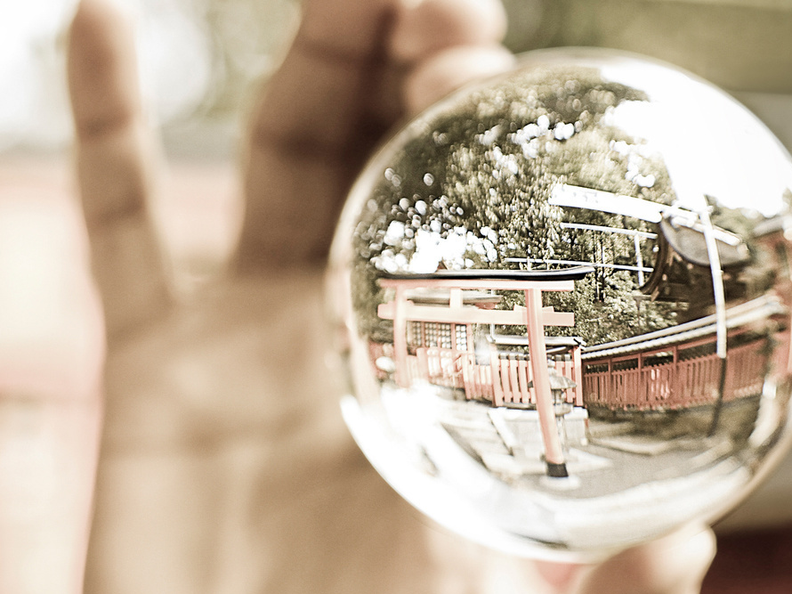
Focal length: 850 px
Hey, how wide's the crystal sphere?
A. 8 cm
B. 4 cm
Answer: A
